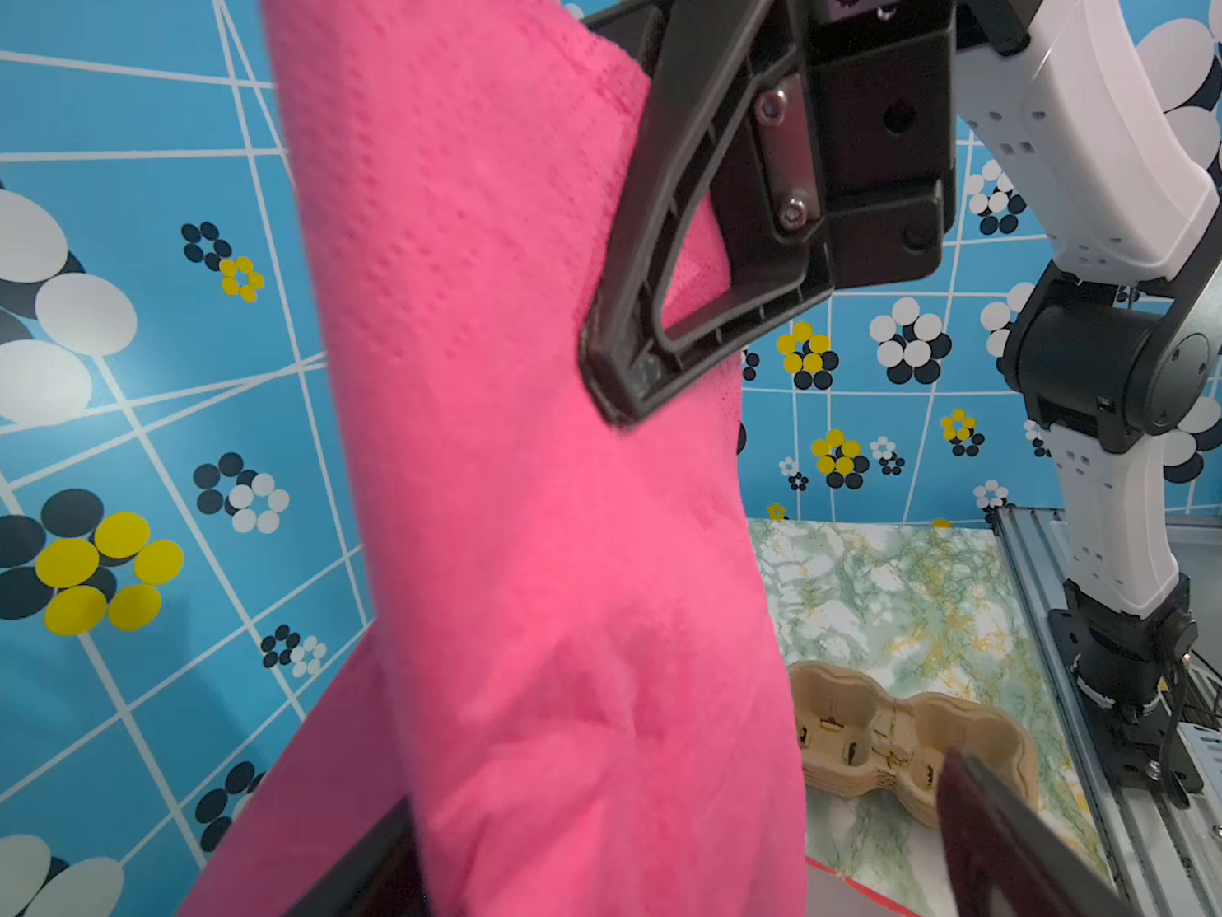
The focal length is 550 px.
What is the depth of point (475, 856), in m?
0.07
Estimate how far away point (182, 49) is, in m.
0.45
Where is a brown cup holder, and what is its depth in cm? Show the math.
Location: (875, 743)
Edge pixels: (897, 797), (924, 693)
Size in the image = √((924 − 897)² + (797 − 693)²) = 107 px
Real size ≈ 8.9 cm
Depth = focal length × real size ÷ size in the image = 550 × 8.9 ÷ 107 = 45.7 cm
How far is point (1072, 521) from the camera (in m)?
0.43
